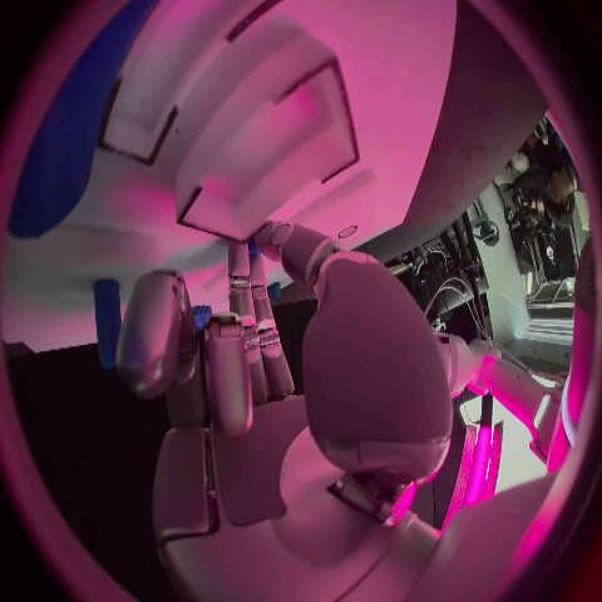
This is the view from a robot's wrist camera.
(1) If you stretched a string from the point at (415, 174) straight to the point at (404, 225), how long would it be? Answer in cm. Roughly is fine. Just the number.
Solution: 15
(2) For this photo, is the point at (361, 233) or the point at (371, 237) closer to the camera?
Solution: point at (361, 233)
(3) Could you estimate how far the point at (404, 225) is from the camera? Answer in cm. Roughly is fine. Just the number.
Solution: 24
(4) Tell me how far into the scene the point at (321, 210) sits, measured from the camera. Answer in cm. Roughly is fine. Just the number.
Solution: 12
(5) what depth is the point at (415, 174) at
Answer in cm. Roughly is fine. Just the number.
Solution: 11
